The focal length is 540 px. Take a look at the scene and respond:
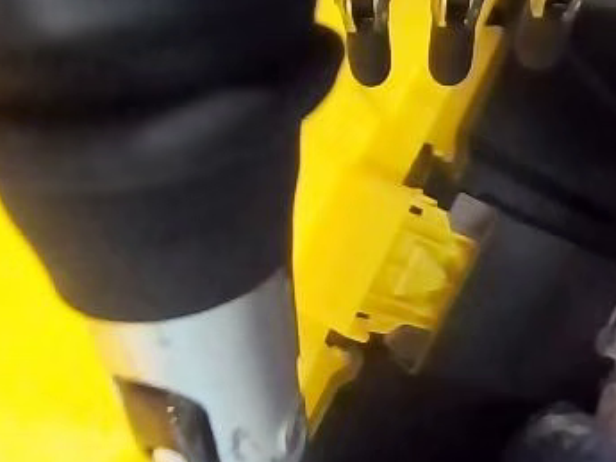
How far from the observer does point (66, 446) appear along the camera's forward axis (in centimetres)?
17.8

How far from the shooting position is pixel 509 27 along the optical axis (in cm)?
18.6

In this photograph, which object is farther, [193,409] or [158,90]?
[193,409]

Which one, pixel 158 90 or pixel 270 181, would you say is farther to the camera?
pixel 270 181

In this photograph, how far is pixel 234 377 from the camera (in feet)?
0.32

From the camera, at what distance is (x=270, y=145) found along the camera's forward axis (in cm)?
6.3

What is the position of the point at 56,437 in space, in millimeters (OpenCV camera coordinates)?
(-76, 63, 175)

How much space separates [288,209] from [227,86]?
0.05 meters

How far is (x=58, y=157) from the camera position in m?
0.06

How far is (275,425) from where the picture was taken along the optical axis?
0.305 ft

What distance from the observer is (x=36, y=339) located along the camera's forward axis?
164 millimetres

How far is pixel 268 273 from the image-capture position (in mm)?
107

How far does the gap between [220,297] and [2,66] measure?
2.27 inches

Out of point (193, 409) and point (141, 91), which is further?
point (193, 409)

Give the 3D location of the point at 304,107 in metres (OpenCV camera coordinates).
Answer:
(0.000, -0.015, 0.063)

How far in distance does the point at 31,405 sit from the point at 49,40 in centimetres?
14.9

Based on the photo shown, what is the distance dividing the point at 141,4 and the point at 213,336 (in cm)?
6.6

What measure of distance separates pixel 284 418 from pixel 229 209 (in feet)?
0.12

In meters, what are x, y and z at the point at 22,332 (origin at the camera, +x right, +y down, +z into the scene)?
(-0.079, 0.028, 0.162)

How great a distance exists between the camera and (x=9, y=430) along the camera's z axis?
169 mm

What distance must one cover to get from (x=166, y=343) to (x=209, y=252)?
0.061ft
